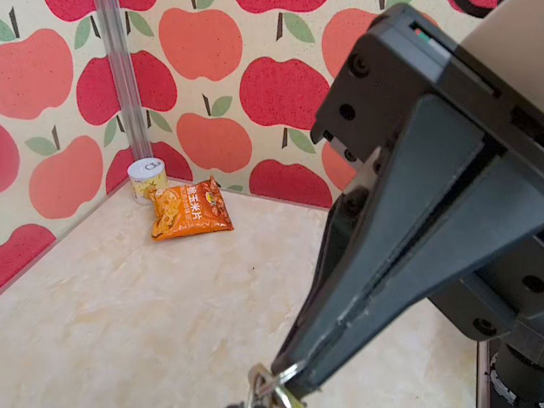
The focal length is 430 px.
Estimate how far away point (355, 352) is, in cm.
10.3
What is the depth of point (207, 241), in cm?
76.4
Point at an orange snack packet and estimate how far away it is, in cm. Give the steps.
Pixel: (188, 207)
Opposite edges: (155, 213), (224, 203)
Size in pixels = √((224 − 155)² + (213 − 203)²) = 70 px
Physical size ≈ 12.7 cm
Distance = focal length × physical size / size in pixels = 430 × 12.7 / 70 = 78.0 cm
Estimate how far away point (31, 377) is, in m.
0.57
